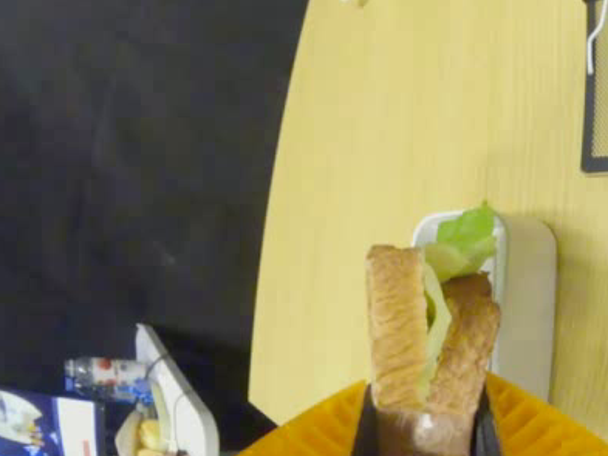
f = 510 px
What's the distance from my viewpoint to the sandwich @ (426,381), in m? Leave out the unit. 0.122
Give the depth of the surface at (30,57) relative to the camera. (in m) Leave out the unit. 0.732
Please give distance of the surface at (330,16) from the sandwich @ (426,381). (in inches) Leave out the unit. 22.4
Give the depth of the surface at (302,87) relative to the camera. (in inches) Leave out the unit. 24.6
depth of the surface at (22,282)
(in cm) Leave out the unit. 79.7
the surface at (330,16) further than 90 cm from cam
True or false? false
